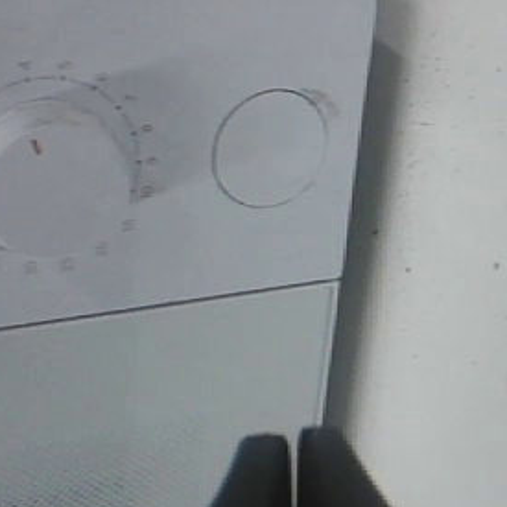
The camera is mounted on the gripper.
To grasp the small round button at [270, 144], what opening width is needed, in mm? 31
From where this photo was taken, how far away is the small round button at [270, 144], in mm? 250
